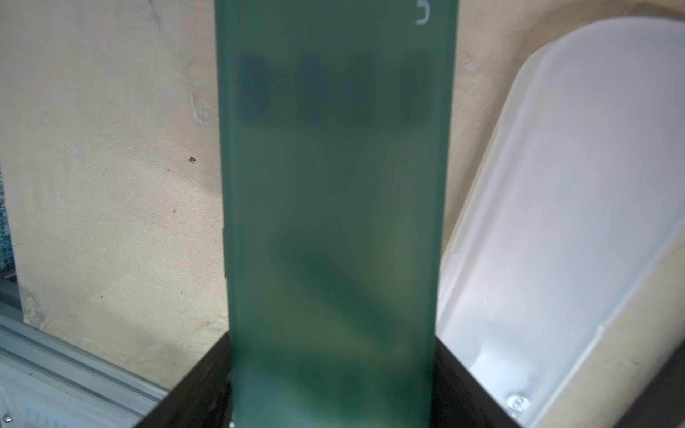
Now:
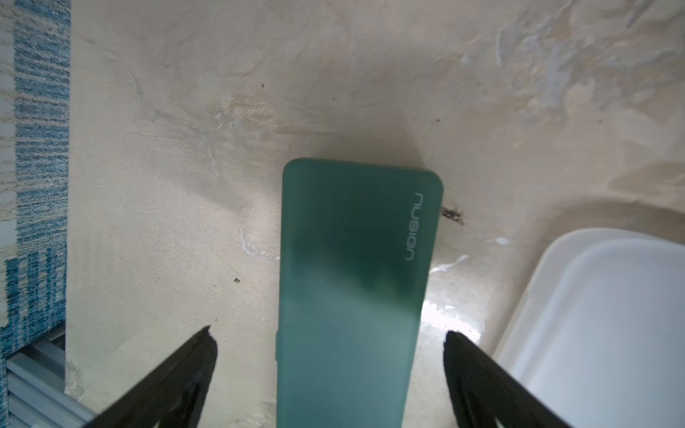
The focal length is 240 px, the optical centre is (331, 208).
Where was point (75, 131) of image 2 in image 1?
out of view
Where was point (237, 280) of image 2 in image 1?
[192, 160]
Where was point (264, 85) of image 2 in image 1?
out of view
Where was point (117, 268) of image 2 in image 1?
[58, 165]
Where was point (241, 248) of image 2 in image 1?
[193, 118]
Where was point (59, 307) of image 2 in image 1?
[2, 224]
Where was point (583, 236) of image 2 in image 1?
[556, 49]
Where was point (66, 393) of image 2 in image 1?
[26, 322]
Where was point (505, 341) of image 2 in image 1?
[476, 188]
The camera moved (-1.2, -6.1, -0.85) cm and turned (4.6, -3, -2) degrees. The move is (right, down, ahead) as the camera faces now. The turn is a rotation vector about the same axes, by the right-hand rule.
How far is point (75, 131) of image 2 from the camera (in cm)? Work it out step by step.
Same point in image 1: out of view, so can't triangulate
Estimated depth ~ 15.7 cm
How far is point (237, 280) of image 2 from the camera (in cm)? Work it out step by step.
Same point in image 1: (192, 160)
Lens distortion: small
Without the rotation = (192, 160) rotated by (-4.6, 3, 2) degrees = (211, 176)
Parallax in y = 176 - 280 = -104 px
Pixels from centre = 176 - 208 = -32 px
Depth = (focal length * move down - pixels from centre * move ahead) / parallax = (240 * (-6.1) - (-32) * (-0.85)) / (-104) = (-1464 - 27.2) / (-104) = -1491.2 / (-104) = 14.3 cm
